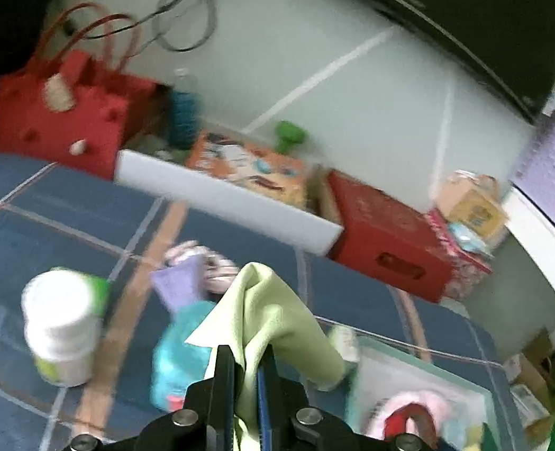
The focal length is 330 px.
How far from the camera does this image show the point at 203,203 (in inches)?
21.00

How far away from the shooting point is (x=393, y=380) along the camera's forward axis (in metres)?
0.38

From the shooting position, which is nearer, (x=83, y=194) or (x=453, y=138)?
(x=83, y=194)

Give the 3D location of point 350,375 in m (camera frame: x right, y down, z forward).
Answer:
(0.089, 0.169, 0.342)

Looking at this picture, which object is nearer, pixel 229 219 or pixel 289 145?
pixel 229 219

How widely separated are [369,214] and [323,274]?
0.24m

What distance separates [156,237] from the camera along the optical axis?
0.41 metres

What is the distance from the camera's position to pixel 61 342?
172 mm

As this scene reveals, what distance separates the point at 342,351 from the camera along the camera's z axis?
11.96 inches

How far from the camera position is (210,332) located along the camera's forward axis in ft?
0.37

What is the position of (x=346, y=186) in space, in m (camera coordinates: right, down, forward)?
(0.165, -0.095, 0.765)

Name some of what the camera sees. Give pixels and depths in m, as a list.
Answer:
- white bottle (64, 331): 0.167 m
- light green cloth (268, 315): 0.121 m

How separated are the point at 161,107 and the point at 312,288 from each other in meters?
0.51

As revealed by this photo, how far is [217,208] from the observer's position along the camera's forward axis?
0.54 metres

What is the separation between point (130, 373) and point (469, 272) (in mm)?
876

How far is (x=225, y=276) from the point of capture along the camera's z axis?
1.172 ft

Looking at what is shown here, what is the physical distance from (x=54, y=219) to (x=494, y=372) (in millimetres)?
809

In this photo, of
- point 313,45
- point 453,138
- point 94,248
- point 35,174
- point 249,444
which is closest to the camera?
point 249,444
